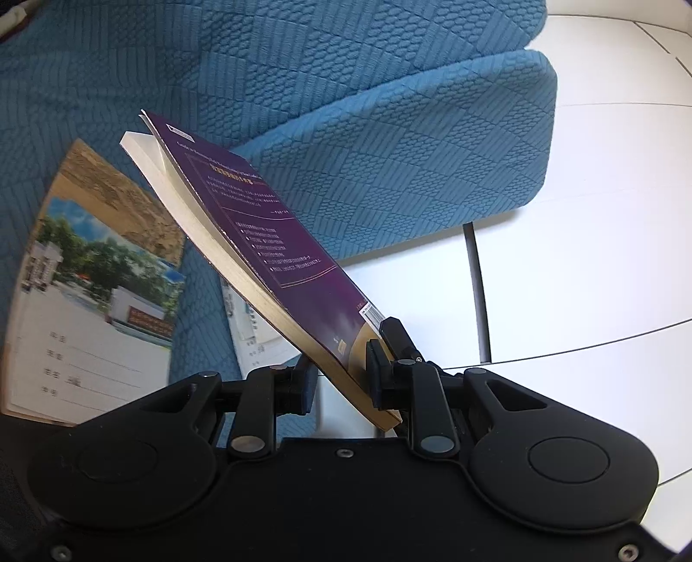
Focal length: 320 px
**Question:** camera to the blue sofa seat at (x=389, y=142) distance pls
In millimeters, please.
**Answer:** It's about 430 mm away.

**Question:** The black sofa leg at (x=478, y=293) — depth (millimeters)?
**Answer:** About 676 mm.

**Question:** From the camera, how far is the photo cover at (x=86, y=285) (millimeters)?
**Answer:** Depth: 238 mm.

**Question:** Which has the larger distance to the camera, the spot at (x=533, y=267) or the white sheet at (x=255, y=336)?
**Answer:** The spot at (x=533, y=267).

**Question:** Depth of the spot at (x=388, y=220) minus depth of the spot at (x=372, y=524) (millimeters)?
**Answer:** Around 568 mm deeper.

